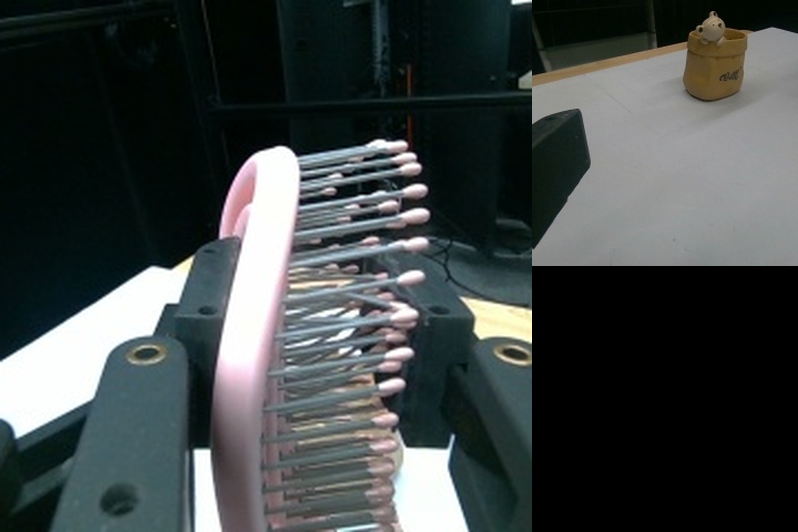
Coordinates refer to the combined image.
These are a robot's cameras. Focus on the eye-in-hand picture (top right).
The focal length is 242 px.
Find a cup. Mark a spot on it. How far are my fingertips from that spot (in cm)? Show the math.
Where the fingertips would meet: pixel (706, 123), depth ≈ 10.8 cm
Cup: pixel (715, 67), depth ≈ 29.6 cm
Ahead = object depth - fingertip depth = 29.6 - 10.8 = 18.8 cm
Right of the fingertips ≈ 2.0 cm
Down from the fingertips ≈ -7.7 cm
Straight-line distance = √(ahead² + right² + down²) = √(18.8² + 2.0² + (-7.7)²) = 20.4 cm
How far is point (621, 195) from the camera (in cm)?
19.3
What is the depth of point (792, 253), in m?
0.16
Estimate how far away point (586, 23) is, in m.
1.56
